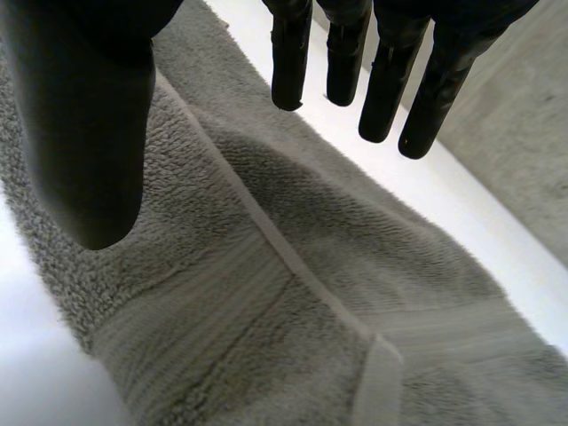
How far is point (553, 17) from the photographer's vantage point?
50.8cm

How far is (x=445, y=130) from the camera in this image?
2.058ft

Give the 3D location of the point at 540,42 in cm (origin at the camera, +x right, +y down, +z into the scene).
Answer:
(39.0, -25.2, 52.0)

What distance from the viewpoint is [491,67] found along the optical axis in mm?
568

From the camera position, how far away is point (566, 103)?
0.503 meters

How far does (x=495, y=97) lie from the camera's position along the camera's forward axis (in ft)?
1.860

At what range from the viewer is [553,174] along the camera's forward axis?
0.518m

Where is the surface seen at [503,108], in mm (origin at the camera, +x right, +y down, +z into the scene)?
(360, -164, 560)

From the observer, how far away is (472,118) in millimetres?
594

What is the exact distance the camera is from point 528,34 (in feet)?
1.740

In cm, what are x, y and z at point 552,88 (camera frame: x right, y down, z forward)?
(40.3, -18.1, 51.3)

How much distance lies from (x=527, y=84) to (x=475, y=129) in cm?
9.4

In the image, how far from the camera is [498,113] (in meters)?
0.565
